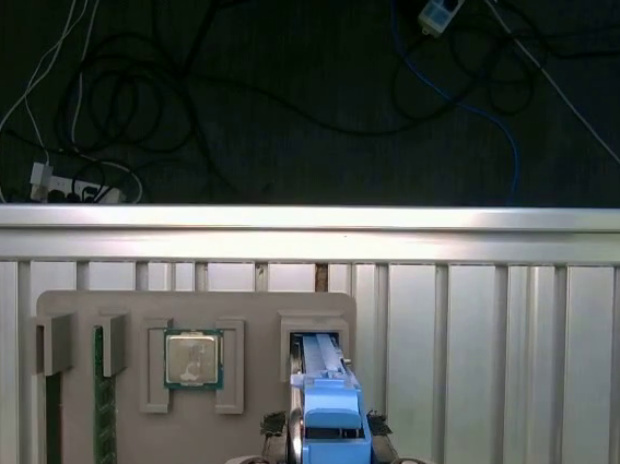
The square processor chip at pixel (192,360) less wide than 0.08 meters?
Yes.
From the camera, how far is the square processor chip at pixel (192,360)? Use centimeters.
26.6 centimeters.
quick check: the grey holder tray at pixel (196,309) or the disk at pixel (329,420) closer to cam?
the disk
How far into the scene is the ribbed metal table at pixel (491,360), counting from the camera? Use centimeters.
Roughly 28.6 centimeters.
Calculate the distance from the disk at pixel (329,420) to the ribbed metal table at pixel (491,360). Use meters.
Just about 0.194 meters.
